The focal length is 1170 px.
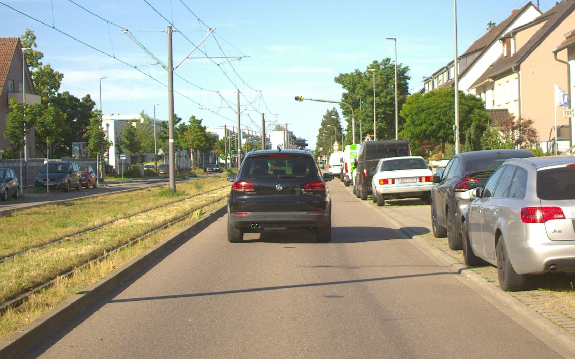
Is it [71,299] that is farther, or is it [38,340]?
[71,299]

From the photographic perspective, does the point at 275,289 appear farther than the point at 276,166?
No

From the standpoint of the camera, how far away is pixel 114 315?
444 inches

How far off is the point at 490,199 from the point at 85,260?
6.21m

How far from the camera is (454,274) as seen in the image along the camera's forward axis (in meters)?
15.2

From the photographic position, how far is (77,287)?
13.5 meters

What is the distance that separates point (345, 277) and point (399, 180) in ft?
63.4

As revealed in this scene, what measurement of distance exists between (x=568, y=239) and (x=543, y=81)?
51676 mm

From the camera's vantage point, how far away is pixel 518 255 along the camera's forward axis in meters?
12.5

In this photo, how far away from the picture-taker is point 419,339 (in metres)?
9.87

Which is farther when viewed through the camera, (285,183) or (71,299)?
(285,183)

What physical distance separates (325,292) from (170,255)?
5.17 meters

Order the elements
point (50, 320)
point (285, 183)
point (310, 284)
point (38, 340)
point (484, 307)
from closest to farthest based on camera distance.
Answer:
1. point (38, 340)
2. point (50, 320)
3. point (484, 307)
4. point (310, 284)
5. point (285, 183)

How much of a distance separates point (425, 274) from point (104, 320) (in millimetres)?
5530

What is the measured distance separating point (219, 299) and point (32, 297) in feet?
6.88

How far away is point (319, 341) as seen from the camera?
9771mm

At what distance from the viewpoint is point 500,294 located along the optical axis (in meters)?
13.0

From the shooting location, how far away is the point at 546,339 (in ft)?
32.7

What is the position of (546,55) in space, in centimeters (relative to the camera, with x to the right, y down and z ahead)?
(1378, -655, 6213)

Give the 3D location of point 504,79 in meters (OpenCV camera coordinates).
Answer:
(13.52, -6.19, 72.68)

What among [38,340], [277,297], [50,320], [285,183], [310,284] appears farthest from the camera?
[285,183]

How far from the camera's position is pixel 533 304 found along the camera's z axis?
1190cm

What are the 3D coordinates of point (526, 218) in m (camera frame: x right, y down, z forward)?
(2.52, 0.41, 12.33)
